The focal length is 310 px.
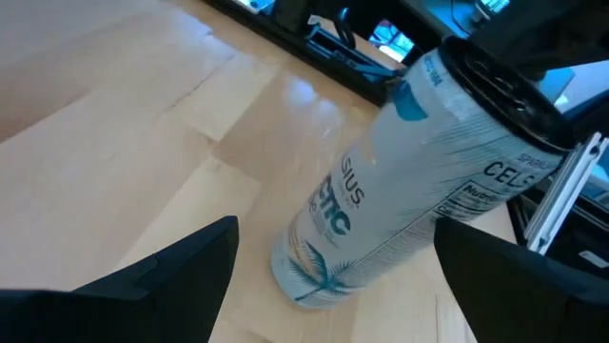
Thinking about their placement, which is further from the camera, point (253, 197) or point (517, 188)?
point (253, 197)

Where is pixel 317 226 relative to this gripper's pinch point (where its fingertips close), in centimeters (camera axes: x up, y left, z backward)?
(-0.6, 0.5, -3.9)

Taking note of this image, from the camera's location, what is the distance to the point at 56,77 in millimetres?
214

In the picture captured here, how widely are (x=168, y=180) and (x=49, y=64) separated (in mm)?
125

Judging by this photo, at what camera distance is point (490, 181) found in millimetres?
96

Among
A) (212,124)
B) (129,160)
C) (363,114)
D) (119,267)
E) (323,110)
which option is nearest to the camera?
(119,267)

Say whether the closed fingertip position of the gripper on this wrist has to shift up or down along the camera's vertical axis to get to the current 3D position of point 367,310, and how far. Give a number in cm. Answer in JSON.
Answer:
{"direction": "down", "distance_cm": 7.3}

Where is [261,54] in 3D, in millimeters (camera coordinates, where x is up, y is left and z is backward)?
(135, 52, -346)

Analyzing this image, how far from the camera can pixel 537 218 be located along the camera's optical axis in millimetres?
356

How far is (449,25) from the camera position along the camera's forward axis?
1.810 ft

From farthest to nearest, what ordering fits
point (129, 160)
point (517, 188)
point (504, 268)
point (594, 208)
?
point (594, 208) → point (129, 160) → point (517, 188) → point (504, 268)

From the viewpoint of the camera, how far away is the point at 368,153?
118 mm

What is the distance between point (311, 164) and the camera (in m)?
0.273

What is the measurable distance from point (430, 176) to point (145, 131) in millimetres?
198

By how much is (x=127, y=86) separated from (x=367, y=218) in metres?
0.216

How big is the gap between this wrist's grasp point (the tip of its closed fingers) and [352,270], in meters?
0.046

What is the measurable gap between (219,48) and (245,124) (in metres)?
0.109

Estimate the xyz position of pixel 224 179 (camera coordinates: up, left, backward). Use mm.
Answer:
(-3, 60, -223)

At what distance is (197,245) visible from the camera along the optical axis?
0.266 ft

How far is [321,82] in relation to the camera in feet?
1.201

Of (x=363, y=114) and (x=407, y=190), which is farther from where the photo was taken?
(x=363, y=114)

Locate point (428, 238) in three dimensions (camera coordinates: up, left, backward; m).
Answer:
(-0.025, -0.048, -0.121)

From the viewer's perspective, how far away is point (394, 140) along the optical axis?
0.349ft

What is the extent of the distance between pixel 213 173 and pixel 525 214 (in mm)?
376

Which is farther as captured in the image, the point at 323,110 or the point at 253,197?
the point at 323,110

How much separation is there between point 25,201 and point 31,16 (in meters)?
0.171

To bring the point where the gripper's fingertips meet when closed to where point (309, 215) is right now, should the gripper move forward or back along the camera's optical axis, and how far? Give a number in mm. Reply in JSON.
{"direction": "forward", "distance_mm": 46}
